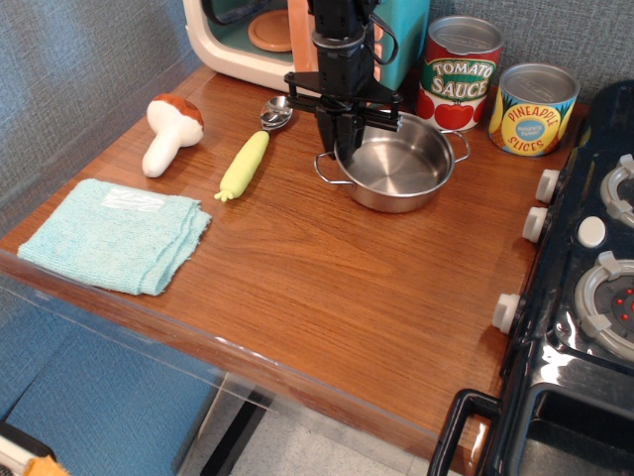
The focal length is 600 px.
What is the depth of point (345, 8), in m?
0.416
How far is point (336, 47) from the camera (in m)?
0.432
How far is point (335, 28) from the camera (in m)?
0.430
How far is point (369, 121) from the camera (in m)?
0.482
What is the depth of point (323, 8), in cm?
42.2
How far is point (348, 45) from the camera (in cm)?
43.3
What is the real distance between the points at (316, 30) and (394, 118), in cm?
9.0
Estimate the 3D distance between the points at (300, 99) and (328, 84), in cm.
4.0
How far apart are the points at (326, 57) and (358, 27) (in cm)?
3.1
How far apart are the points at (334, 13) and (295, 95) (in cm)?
9.6
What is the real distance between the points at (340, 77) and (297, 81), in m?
0.044
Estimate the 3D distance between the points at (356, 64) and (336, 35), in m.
0.031
